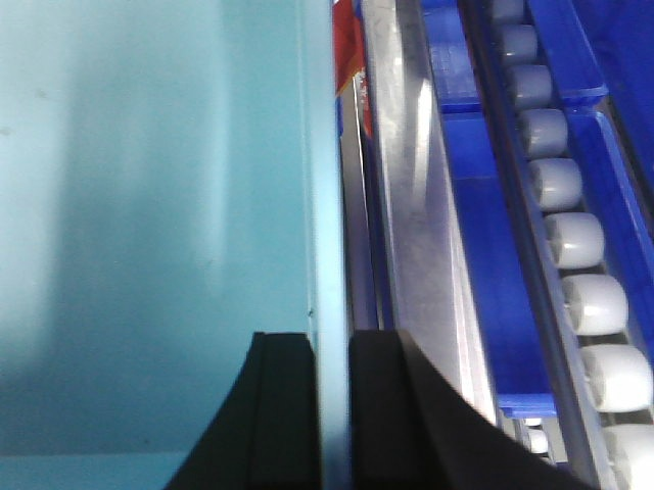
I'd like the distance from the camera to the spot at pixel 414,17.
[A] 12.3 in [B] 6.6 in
[A]

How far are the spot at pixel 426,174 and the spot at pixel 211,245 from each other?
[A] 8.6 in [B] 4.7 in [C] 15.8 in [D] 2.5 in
[B]

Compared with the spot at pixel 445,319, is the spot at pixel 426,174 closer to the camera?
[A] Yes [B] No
[B]

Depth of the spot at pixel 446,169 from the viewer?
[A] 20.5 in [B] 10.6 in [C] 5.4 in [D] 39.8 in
[B]

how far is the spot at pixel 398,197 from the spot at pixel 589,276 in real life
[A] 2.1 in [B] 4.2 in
[B]

